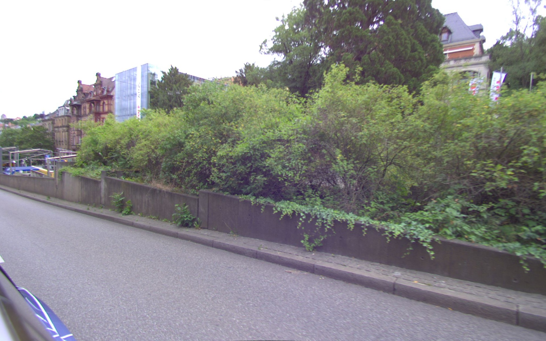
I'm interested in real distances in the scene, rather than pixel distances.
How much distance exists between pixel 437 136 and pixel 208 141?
517 cm

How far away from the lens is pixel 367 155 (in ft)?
20.7

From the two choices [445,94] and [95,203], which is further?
[95,203]

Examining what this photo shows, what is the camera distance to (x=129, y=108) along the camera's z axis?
5265 cm

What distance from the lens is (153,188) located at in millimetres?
8195

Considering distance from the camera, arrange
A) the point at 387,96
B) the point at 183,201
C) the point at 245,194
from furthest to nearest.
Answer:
the point at 183,201, the point at 245,194, the point at 387,96

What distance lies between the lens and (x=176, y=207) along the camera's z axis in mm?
7362

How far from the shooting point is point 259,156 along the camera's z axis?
5.98m

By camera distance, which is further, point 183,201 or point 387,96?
point 183,201

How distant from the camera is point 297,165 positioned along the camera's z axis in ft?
17.9

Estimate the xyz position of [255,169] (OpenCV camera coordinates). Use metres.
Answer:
(-0.29, 0.00, 6.13)

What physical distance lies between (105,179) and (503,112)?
37.5 ft

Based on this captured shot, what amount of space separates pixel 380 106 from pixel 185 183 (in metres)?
5.48

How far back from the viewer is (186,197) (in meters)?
7.06

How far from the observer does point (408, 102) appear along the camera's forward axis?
5.44m

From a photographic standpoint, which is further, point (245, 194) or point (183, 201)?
point (183, 201)

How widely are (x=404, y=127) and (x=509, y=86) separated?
1.76 meters

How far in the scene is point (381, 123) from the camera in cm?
521

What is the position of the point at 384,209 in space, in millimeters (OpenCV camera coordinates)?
(2044, 689, 4995)

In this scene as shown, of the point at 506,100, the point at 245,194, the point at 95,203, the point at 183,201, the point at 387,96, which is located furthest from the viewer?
the point at 95,203

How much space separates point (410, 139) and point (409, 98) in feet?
4.68

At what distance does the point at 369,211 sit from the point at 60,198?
1571 centimetres

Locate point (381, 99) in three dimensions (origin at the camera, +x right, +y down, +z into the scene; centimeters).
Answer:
(242, -147, 607)
